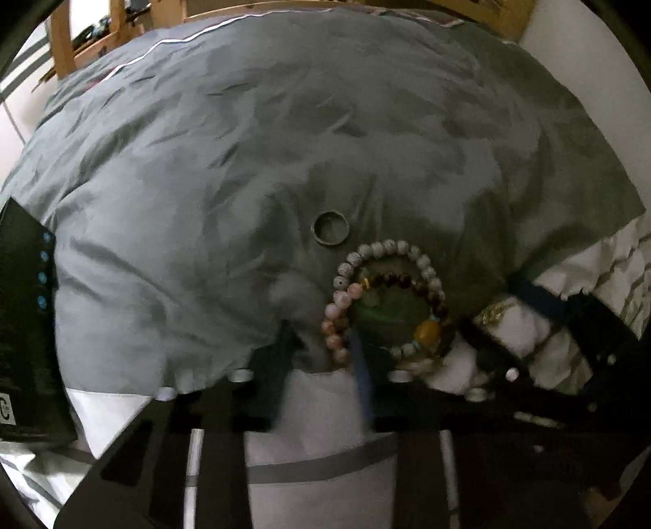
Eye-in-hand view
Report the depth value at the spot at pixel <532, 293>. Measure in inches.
The spot at pixel <532, 293> sits about 5.0 inches away.

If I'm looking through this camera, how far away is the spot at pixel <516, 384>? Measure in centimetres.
Its depth is about 9.0 centimetres.

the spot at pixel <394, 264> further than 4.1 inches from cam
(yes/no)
yes

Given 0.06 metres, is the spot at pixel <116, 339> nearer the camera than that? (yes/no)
no

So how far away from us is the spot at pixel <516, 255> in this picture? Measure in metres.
Around 0.136 metres.

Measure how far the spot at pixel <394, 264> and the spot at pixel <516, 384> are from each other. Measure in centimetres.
Just about 9.6 centimetres.

